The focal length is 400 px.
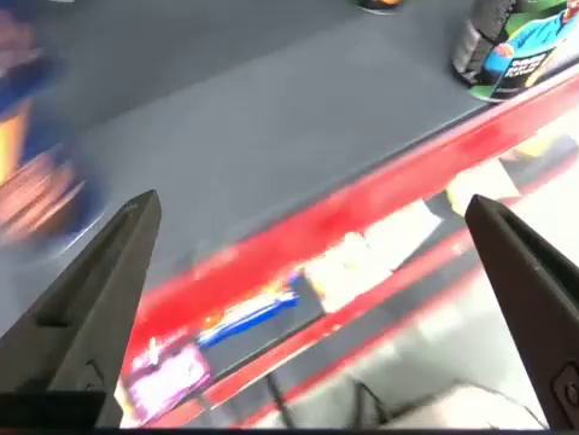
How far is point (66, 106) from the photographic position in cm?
31.4

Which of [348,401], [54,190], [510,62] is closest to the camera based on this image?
[54,190]

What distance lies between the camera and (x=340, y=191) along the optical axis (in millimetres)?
268

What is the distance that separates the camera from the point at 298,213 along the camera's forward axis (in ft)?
0.853

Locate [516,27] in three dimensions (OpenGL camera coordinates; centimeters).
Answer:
(15.3, 12.7, -26.3)

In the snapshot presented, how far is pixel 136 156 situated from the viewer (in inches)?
11.37

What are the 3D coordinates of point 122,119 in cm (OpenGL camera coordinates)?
(-13.0, 7.7, -30.8)

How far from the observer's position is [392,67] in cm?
33.0

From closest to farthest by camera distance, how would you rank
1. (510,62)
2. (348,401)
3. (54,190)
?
(54,190), (510,62), (348,401)

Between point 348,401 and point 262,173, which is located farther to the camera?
point 348,401

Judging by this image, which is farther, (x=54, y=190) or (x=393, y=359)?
(x=393, y=359)

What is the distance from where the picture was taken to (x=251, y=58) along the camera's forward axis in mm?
341

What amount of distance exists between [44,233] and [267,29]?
0.254m

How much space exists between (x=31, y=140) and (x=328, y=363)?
916mm

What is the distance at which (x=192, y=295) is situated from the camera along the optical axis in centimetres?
24.9

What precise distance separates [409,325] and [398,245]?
526mm

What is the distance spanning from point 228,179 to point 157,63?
0.472ft

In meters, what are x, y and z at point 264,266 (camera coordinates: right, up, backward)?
(-0.016, -0.034, -0.266)

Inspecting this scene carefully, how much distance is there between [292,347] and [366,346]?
0.463 m

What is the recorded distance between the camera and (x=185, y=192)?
0.270m

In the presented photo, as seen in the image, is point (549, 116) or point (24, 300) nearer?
point (24, 300)

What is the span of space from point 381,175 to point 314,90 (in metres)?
0.097

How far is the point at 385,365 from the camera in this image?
3.470 ft
